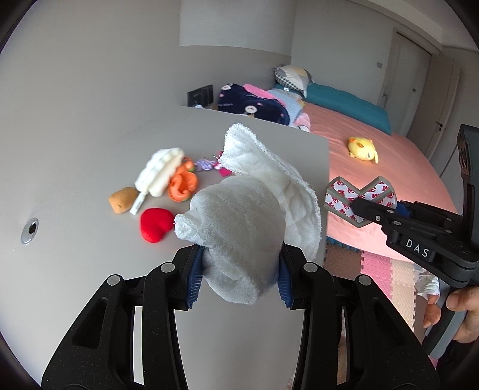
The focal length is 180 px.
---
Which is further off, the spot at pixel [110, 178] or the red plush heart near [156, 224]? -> the spot at pixel [110, 178]
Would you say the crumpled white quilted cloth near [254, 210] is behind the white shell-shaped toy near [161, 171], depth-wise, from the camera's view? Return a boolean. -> false
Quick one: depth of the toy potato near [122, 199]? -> 0.217 m
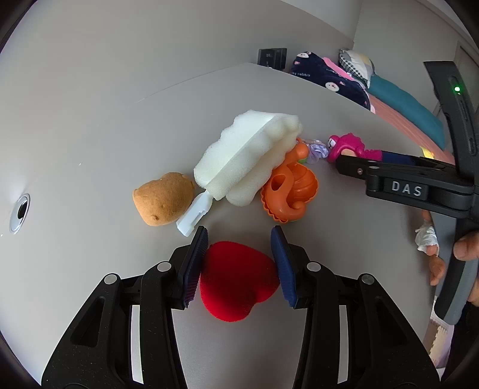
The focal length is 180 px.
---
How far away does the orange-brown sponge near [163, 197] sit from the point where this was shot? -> 0.111 m
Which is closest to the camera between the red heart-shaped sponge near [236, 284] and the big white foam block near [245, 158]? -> the red heart-shaped sponge
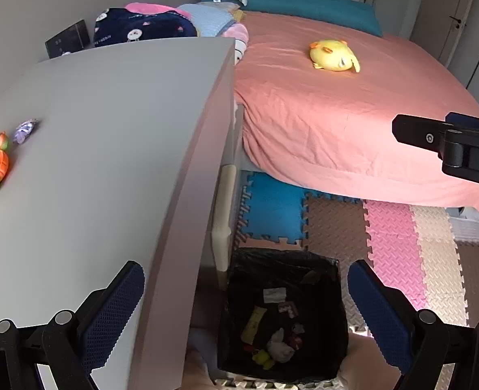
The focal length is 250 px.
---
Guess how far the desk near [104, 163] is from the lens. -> 0.193 m
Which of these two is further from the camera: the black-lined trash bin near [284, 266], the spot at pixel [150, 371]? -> the black-lined trash bin near [284, 266]
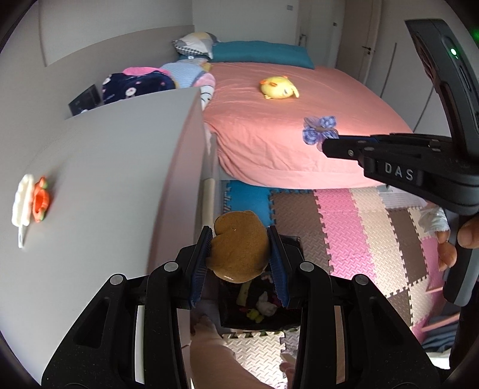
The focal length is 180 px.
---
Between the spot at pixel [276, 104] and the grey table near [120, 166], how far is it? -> 0.891 m
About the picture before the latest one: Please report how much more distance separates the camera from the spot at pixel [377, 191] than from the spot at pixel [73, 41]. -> 0.495 m
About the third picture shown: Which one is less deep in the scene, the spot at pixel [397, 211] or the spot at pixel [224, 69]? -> the spot at pixel [224, 69]
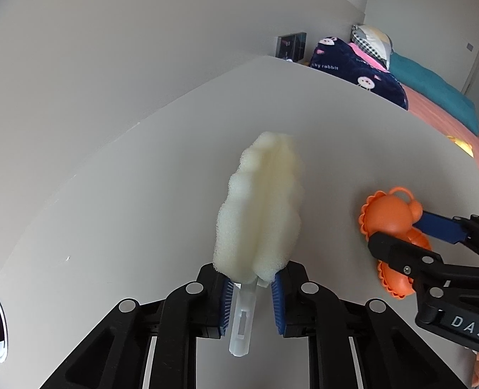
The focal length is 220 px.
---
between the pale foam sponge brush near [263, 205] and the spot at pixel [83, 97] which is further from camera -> the spot at pixel [83, 97]
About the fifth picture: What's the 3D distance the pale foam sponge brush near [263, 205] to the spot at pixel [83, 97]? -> 0.183 m
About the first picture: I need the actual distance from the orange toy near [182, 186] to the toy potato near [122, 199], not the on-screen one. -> 0.090 m
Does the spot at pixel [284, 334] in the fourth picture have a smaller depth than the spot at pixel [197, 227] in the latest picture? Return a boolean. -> false
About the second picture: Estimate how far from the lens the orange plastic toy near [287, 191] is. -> 0.128 m
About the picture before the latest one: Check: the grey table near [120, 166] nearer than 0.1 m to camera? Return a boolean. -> false
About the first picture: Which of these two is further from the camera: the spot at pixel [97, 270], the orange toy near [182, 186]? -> the orange toy near [182, 186]
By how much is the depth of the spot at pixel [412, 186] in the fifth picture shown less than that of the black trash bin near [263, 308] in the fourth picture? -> 0.500 m
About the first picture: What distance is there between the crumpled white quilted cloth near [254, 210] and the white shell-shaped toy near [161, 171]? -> 0.188 m
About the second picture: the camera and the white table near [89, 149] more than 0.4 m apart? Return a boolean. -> false
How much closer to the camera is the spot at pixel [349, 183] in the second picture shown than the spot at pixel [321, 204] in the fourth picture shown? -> 0.899 m
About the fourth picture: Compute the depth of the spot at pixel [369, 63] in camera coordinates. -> 1.649 m
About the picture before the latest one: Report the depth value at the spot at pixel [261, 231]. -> 0.107 m
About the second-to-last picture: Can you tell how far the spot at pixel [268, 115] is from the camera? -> 0.823 m
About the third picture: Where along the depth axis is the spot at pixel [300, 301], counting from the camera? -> 0.795 m
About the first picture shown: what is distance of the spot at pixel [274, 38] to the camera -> 1.265 m
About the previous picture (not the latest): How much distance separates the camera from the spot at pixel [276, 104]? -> 0.904 m
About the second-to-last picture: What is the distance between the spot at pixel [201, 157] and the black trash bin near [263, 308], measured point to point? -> 0.659 m
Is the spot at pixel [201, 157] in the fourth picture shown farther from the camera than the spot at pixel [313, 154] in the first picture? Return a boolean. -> true
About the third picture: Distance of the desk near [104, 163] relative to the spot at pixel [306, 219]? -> 0.936 m
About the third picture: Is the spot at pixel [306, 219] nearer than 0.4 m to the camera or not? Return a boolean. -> false
